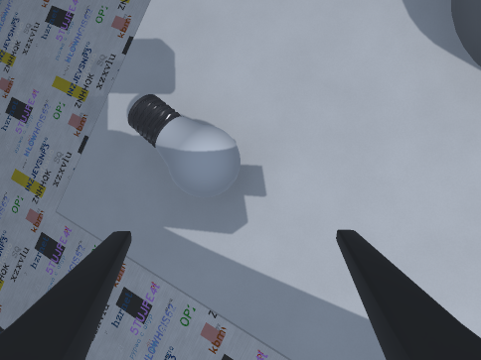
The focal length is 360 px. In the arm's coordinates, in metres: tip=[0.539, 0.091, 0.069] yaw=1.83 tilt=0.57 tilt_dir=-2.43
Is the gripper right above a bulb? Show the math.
Bulb: pixel (187, 147)
Going straight down, the gripper lands at: (285, 218)
Error right in the picture ≈ -0.045 m
Error up in the picture ≈ 0.040 m
Picture right, in the arm's axes = (cos(yaw), sin(yaw)) = (cos(1.83), sin(1.83)) = (-0.256, 0.967)
Picture up, in the arm's axes = (-sin(yaw), cos(yaw)) = (-0.967, -0.256)
Move = error right · picture right + error up · picture up = -0.045 · (-0.256, 0.967) + 0.040 · (-0.967, -0.256) = (-0.027, -0.054) m
Target = tip + move = (0.539, 0.091) + (-0.027, -0.054) = (0.512, 0.037) m
Length of the move = √((-0.027)² + (-0.054)²) = 0.060 m
Lined up (within 0.02 m)? 0.060 ≥ 0.02, so no
